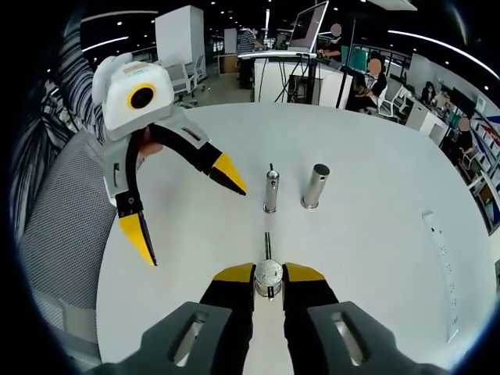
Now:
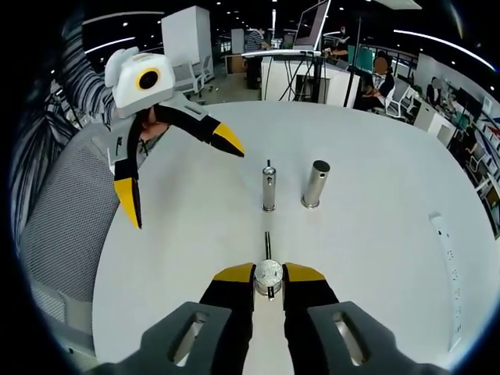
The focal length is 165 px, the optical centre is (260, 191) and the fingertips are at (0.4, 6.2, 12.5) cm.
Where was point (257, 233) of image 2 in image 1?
[257, 234]
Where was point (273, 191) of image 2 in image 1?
[275, 194]
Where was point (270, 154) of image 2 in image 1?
[269, 156]
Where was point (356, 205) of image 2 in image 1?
[353, 205]
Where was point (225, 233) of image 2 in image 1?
[226, 235]
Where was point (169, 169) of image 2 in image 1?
[170, 174]
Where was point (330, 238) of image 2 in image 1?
[329, 237]
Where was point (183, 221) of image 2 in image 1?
[187, 226]
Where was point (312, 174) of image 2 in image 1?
[312, 177]
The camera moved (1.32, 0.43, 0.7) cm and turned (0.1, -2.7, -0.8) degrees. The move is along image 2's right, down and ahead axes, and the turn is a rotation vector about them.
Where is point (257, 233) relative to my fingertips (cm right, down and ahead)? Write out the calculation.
In image 1: (257, 234)
Lens distortion: small
Corrected for the turn = (257, 234) rotated by (-0.1, 2.7, 0.8) degrees = (264, 234)
Shift in x = 264 - 257 = 7 px, too small to triangulate
Depth by eye ≈ 18.9 cm
Right of the camera ≈ -0.3 cm
Down from the camera ≈ 5.0 cm
Offset = (right, down, depth) - fingertips = (-0.3, 5.0, 18.9) - (0.4, 6.2, 12.5) = (-0.7, -1.2, 6.4) cm
Is that point where the fingertips would close? no
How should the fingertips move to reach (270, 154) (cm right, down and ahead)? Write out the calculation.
In image 1: (269, 156)
Lens distortion: small
Corrected for the turn = (269, 156) rotated by (-0.1, 2.7, 0.8) degrees = (277, 156)
Shift in x = 277 - 270 = 7 px, too small to triangulate
Depth by eye ≈ 28.5 cm
Right of the camera = (x - centre x) × depth / focal length = (270 - 260) × 28.5 / 165 = 1.7 cm
Down from the camera = (y - centre y) × depth / focal length = (154 - 191) × 28.5 / 165 = -6.4 cm
Offset = (right, down, depth) - fingertips = (1.7, -6.4, 28.5) - (0.4, 6.2, 12.5) = (1.3, -12.6, 16.0) cm
Is that point where the fingertips would close? no
